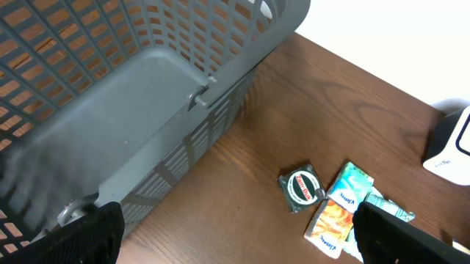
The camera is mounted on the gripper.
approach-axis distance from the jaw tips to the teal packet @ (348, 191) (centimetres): 24.2
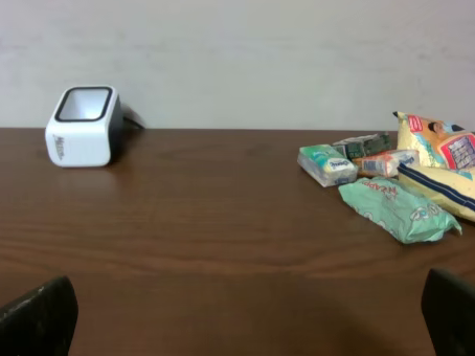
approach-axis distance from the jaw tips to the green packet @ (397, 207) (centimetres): 24.2
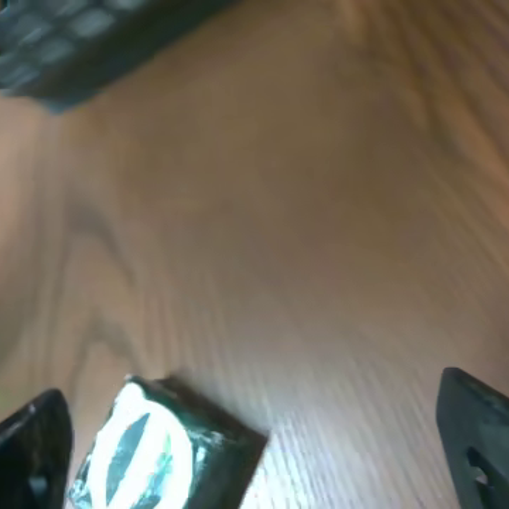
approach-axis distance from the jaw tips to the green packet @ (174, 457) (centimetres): 6.7
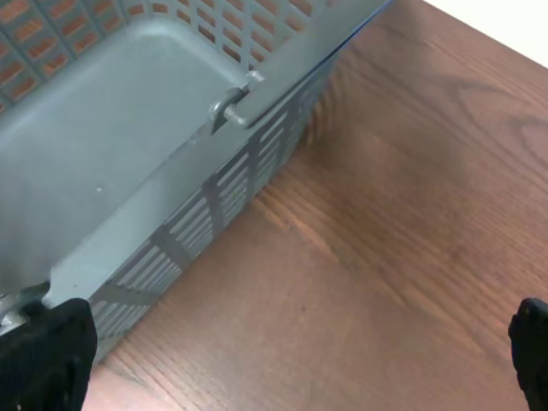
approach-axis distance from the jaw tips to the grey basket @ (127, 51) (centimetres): 39.8
